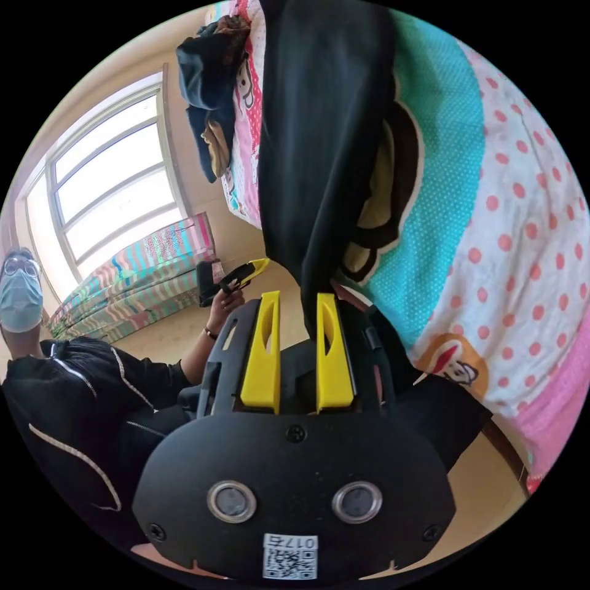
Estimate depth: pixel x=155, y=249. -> 33.5 inches
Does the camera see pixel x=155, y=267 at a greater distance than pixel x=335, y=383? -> Yep
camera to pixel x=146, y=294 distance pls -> 34.0 inches
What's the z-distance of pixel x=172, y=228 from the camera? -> 34.2 inches
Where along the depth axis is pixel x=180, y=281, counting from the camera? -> 36.3 inches
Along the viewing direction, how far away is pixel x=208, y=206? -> 37.5 inches
